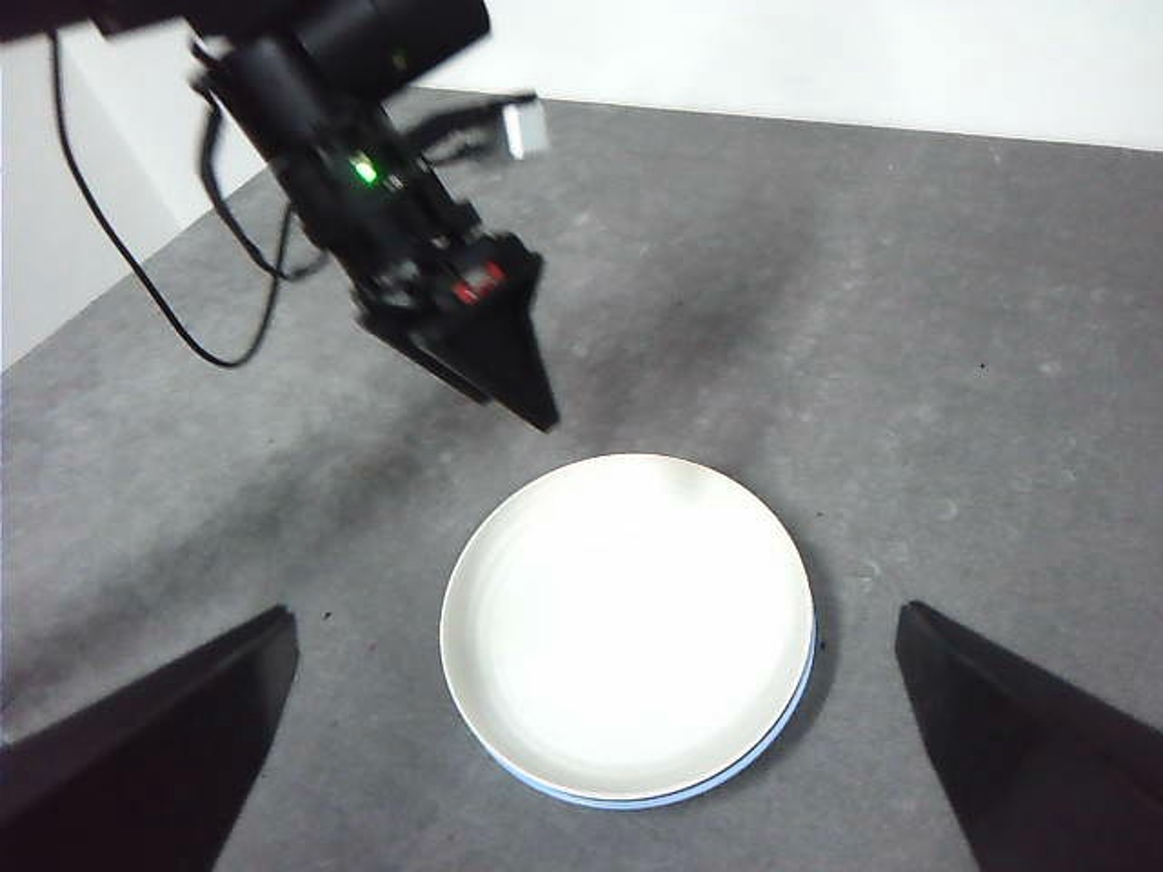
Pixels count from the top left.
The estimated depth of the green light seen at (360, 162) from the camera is 31.2 centimeters.
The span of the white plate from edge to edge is 20.3 centimeters.
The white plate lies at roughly 46.8 centimeters from the camera.
